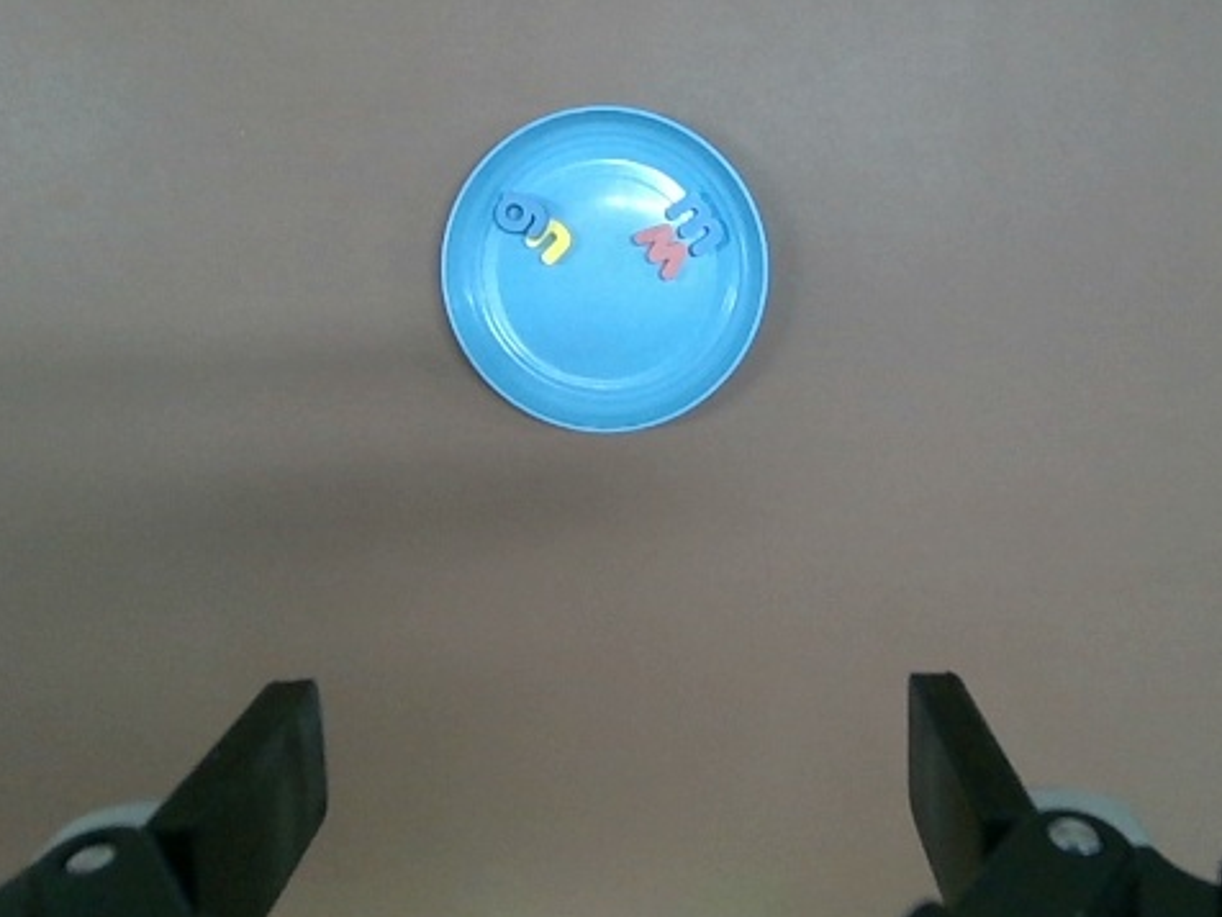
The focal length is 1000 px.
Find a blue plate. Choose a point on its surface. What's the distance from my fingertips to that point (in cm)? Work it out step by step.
Where the fingertips would meet: at (617, 689), depth ≈ 16.4 cm
Blue plate: at (607, 247), depth ≈ 61.7 cm
Forward = object depth − fingertip depth = 61.7 − 16.4 = 45.3 cm
Right of the fingertips ≈ -3.6 cm
Down from the fingertips ≈ -10.9 cm
Straight-line distance = √(forward² + right² + down²) = √(45.3² + (-3.6)² + (-10.9)²) = 46.7 cm
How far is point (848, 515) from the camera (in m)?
0.646
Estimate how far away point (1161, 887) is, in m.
0.102
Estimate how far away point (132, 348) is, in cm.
62.1
